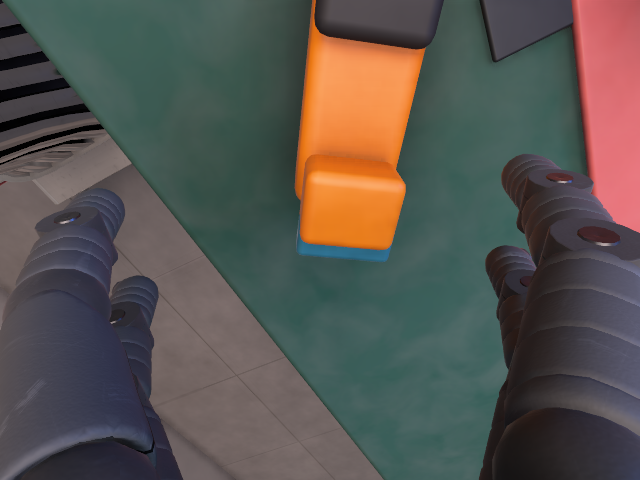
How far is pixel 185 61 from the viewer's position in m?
0.188

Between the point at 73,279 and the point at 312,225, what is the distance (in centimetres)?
9.4

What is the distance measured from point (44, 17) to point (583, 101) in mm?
284

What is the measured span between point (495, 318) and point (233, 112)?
248mm

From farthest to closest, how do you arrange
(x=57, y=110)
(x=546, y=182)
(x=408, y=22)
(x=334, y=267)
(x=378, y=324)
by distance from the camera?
(x=57, y=110) → (x=378, y=324) → (x=334, y=267) → (x=408, y=22) → (x=546, y=182)

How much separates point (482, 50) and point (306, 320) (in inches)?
8.31

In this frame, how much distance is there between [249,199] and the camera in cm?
22.9

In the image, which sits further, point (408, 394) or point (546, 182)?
point (408, 394)

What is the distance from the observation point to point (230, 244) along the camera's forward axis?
245mm

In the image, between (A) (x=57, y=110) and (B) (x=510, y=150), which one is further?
(A) (x=57, y=110)

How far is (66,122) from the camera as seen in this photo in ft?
1.995

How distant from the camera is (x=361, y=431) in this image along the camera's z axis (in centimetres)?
36.1

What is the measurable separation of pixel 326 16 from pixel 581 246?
116 mm

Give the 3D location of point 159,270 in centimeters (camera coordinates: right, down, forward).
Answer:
(-54.1, 10.3, 121.3)

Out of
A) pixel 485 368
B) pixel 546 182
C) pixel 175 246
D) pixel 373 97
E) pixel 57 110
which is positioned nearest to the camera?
pixel 546 182

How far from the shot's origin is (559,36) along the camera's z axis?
188 mm

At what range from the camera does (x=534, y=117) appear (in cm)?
20.9

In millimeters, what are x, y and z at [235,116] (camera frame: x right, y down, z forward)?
(-48, -69, 203)

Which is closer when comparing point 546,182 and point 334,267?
point 546,182

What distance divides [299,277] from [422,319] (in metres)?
0.106

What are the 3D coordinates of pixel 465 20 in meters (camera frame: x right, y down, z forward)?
(0.074, -0.112, 0.183)

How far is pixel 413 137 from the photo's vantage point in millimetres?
212

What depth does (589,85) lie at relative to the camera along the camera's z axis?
0.641 feet
